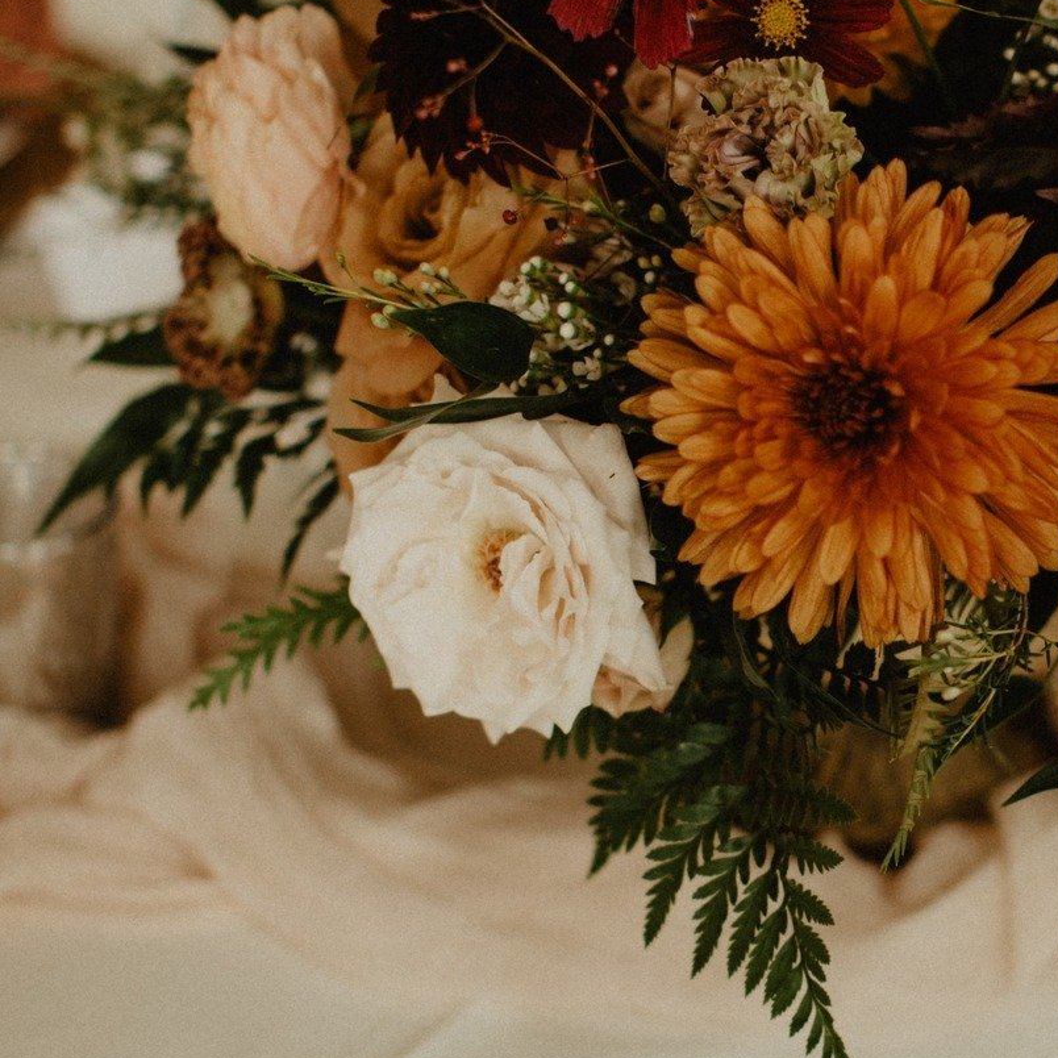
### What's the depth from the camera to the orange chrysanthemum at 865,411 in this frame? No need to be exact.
72 centimetres

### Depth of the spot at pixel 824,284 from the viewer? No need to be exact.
72 centimetres

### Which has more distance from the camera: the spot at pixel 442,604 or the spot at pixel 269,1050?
the spot at pixel 269,1050

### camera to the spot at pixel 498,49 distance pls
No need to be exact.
77 centimetres

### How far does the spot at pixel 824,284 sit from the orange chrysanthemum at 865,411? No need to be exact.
3 centimetres

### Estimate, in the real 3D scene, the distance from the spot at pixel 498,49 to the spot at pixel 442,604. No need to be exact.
14 centimetres

